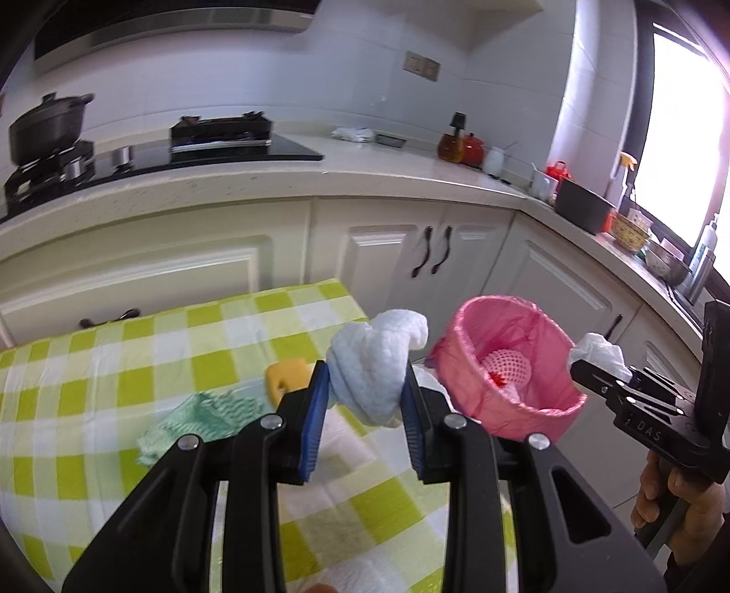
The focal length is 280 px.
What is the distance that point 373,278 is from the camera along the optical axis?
58.8cm

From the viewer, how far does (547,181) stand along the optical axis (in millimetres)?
670

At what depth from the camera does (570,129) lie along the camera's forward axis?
710 millimetres

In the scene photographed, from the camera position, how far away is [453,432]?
2.79 inches

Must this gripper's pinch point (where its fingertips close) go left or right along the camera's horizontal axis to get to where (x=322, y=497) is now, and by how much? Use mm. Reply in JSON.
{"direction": "left", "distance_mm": 39}

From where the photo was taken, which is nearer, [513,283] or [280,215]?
[280,215]

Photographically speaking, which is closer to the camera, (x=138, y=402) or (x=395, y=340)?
(x=395, y=340)

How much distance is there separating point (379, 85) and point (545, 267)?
33.41 inches

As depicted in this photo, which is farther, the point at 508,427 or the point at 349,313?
the point at 349,313

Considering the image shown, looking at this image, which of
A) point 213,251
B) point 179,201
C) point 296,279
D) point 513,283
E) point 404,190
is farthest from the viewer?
point 513,283

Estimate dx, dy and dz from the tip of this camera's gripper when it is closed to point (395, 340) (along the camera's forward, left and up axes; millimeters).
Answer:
(-19, -13, 19)

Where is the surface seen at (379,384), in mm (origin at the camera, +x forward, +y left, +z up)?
(110, -6, -34)

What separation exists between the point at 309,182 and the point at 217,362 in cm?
26.9

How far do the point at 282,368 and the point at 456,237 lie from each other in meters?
0.52

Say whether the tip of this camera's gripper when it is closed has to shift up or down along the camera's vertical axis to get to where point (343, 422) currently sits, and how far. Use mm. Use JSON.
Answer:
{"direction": "down", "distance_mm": 78}

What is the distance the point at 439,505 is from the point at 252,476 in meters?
0.26

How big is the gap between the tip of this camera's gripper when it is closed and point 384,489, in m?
0.19

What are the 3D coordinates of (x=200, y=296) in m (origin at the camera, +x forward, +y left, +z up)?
(0.403, 0.266, 0.006)

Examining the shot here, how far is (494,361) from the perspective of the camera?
0.43m

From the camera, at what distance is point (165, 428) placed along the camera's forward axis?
0.20m

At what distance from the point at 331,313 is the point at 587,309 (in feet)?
2.10

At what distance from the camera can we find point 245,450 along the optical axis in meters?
0.06

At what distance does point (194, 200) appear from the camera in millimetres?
290

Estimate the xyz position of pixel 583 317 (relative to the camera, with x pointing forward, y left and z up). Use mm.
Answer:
(570, -573, -45)

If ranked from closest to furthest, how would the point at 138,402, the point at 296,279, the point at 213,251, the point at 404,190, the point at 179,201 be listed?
the point at 138,402
the point at 179,201
the point at 213,251
the point at 404,190
the point at 296,279

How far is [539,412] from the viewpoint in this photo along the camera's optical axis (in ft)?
0.82

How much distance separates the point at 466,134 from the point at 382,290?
84.1 centimetres
